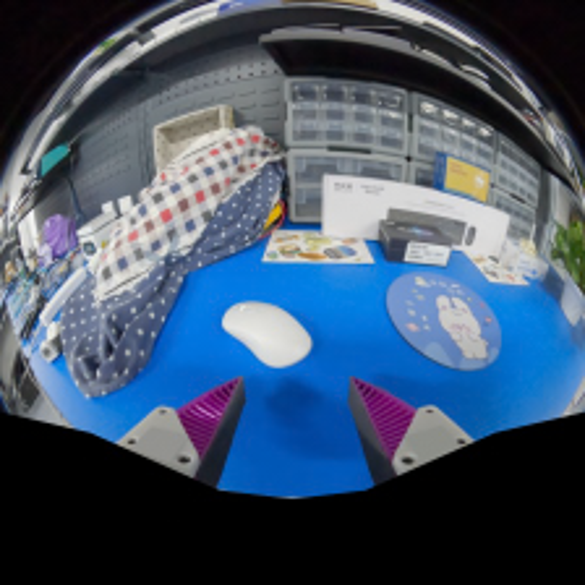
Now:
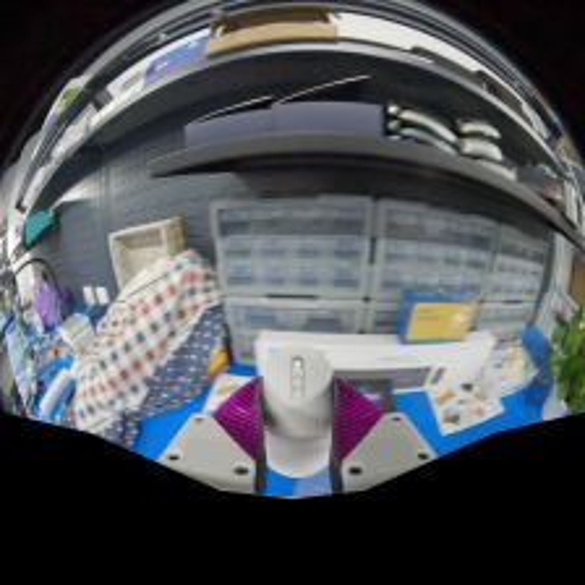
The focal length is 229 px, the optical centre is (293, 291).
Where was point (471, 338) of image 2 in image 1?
[491, 207]
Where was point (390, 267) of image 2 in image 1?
[424, 137]
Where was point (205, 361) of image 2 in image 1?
[268, 203]
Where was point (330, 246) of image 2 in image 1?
[379, 114]
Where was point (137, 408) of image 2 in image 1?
[187, 252]
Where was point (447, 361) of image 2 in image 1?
[476, 221]
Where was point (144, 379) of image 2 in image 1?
[205, 214]
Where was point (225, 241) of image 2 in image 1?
[295, 104]
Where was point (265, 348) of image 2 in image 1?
[331, 183]
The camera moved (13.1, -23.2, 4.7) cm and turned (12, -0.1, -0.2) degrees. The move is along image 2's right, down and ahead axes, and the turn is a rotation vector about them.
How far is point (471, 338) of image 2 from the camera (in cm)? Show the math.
In image 1: (491, 207)
Lens distortion: too large to triangulate
Depth ≈ 36.9 cm
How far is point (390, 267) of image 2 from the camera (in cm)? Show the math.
In image 1: (424, 137)
Lens distortion: too large to triangulate
Depth ≈ 38.3 cm
